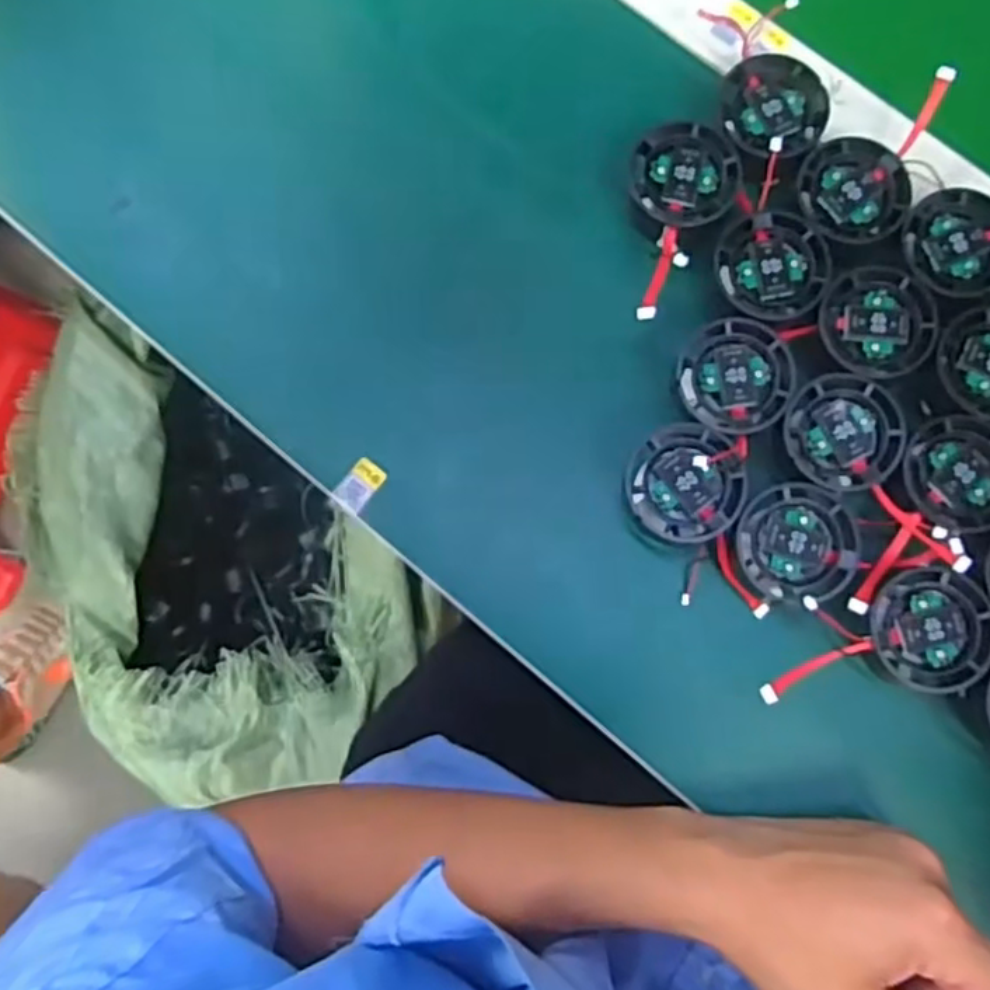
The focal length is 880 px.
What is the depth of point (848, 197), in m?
0.417
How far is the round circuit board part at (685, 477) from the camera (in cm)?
39.9
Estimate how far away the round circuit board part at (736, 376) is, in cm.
40.6
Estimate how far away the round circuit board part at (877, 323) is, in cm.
41.0
